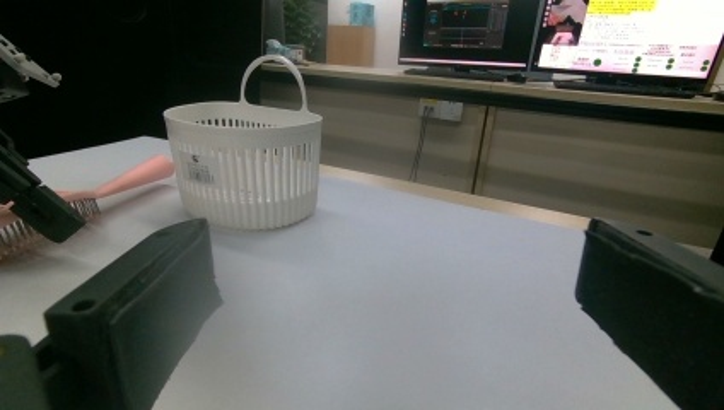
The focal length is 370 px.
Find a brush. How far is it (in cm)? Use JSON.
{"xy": [21, 236], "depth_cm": 30.6}
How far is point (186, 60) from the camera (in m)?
1.377
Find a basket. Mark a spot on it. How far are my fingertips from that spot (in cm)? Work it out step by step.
Where the fingertips would meet: at (390, 232), depth: about 11.2 cm
Basket: at (245, 146), depth: about 31.4 cm
Forward = object depth - fingertip depth = 31.4 - 11.2 = 20.2 cm
Right of the fingertips: about -10.7 cm
Down from the fingertips: about -5.8 cm
Distance = sqrt(forward^2 + right^2 + down^2) = sqrt(20.2^2 + (-10.7)^2 + (-5.8)^2) = 23.6 cm
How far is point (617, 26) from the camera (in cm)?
139.5
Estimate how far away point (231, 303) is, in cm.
25.6
